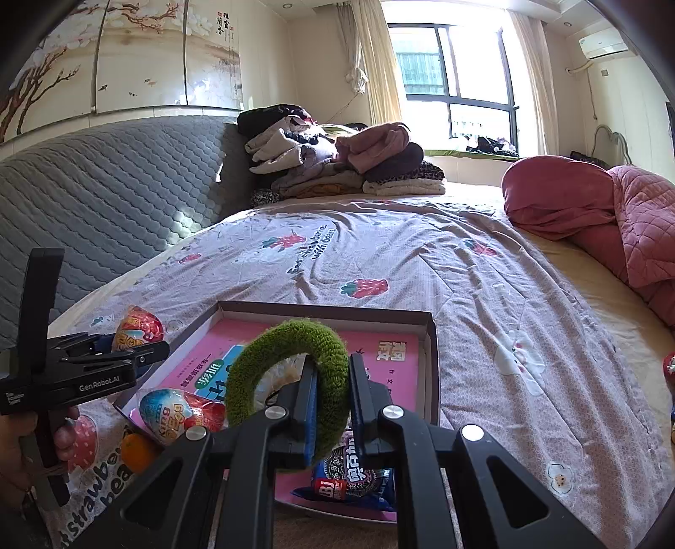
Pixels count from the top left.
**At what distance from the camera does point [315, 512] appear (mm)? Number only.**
114

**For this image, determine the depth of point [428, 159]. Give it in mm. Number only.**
2327

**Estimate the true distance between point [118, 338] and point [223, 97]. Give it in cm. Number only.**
183.5

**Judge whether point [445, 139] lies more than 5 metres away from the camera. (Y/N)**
N

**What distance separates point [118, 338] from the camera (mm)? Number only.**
174

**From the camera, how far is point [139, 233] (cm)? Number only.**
70.3

